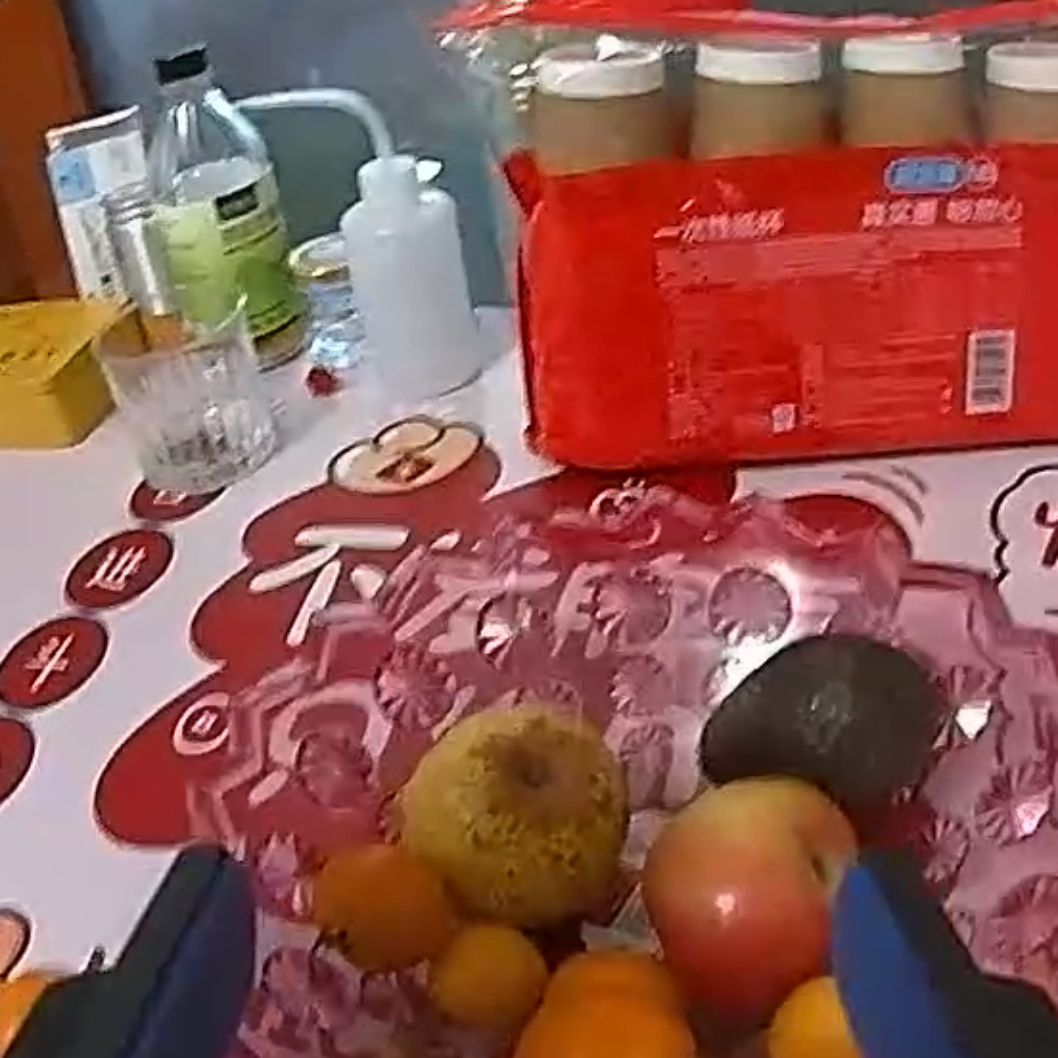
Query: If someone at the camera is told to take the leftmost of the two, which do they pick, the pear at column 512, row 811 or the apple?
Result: the pear
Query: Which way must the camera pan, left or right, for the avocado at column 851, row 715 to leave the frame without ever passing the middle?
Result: left
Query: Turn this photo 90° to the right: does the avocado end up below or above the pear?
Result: below
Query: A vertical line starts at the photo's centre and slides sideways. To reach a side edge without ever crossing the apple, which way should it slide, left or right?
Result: left
